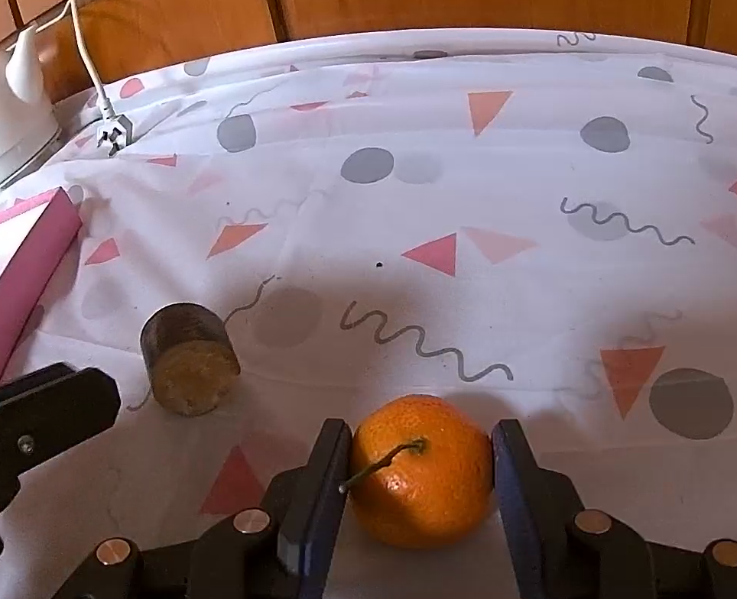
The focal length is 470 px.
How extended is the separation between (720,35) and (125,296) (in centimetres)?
50.0

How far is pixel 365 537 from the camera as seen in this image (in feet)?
0.398

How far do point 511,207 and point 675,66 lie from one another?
24.6 centimetres

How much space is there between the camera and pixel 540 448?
13.1 cm

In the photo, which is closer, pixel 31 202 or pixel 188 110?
pixel 31 202

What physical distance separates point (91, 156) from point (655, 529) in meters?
0.483

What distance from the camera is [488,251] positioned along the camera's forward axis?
20.0 cm

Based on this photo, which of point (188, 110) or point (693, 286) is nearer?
point (693, 286)

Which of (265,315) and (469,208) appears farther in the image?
(469,208)

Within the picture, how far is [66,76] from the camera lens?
465 mm

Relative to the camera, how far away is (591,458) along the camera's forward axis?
125 millimetres

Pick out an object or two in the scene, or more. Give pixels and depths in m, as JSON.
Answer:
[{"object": "orange mandarin", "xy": [421, 469], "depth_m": 0.105}]

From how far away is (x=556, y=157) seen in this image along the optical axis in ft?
0.783

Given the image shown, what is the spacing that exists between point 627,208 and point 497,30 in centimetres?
22.3

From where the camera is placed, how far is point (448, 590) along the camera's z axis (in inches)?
4.19

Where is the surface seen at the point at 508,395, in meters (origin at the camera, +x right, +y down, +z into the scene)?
(0.046, 0.032, 0.147)

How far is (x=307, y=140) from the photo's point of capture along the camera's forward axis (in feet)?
0.944

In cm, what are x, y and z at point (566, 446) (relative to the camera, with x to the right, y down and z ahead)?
(6.0, 4.5, 13.0)
